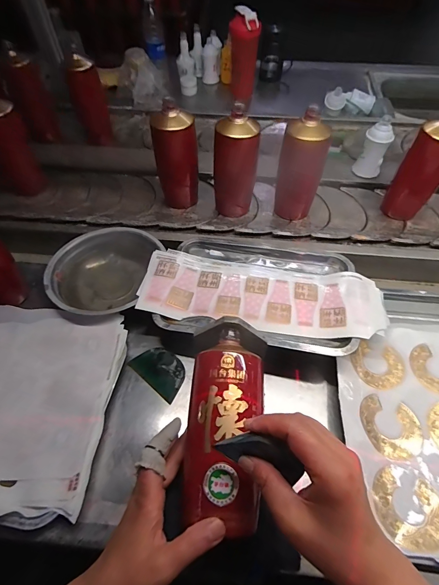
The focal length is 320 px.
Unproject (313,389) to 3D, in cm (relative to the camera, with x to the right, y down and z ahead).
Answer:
(14.2, 14.6, 47.0)

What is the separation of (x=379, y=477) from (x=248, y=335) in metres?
0.24

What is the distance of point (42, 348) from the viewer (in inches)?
19.47

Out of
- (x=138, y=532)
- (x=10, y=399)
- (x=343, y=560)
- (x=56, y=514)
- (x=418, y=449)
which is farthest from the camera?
(x=10, y=399)

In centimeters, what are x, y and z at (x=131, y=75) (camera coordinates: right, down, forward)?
(-29.6, -73.0, 108.5)

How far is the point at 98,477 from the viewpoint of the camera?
39.2 centimetres

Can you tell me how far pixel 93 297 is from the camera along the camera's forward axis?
576mm

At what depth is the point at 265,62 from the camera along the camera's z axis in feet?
3.78

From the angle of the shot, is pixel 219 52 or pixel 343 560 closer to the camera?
pixel 343 560

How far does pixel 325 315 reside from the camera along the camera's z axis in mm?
484

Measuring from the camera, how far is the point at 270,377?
47.5 cm

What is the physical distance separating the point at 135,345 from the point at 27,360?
6.47 inches

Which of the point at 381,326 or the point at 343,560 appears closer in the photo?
the point at 343,560

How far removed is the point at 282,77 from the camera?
1.20 metres

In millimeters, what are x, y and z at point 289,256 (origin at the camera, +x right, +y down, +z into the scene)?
(128, -66, 582)

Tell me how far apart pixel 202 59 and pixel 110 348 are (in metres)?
1.18

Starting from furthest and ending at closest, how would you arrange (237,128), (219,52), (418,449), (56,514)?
(219,52) → (237,128) → (418,449) → (56,514)

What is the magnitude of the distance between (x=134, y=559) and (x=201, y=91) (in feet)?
4.53

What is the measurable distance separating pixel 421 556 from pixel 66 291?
0.61 m

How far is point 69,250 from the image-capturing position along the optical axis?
594mm

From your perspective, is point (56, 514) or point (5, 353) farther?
point (5, 353)

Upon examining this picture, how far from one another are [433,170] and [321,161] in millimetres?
210

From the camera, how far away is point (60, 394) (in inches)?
17.80
